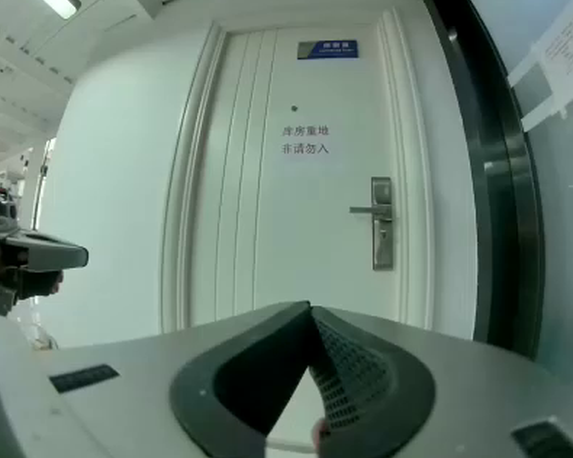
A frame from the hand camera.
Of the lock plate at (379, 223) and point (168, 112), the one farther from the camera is point (168, 112).
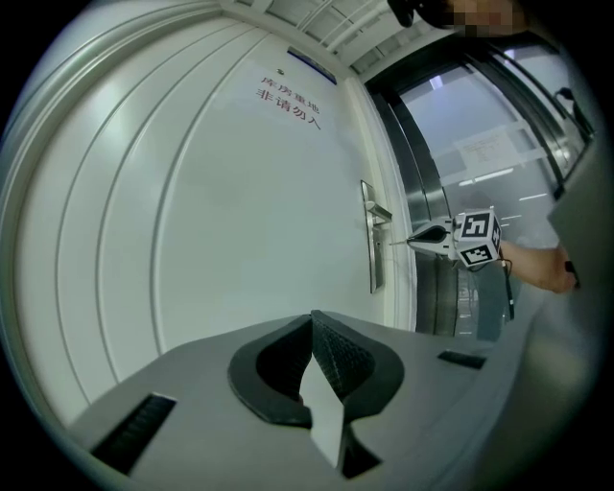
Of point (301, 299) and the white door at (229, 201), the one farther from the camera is point (301, 299).
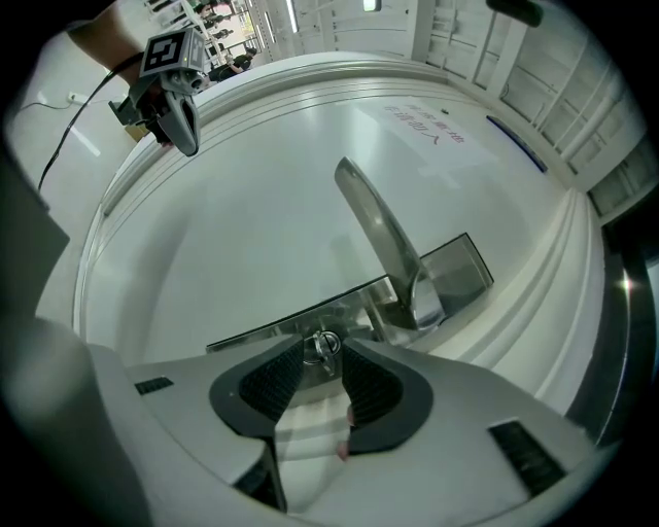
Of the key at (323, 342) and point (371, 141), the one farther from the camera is point (371, 141).
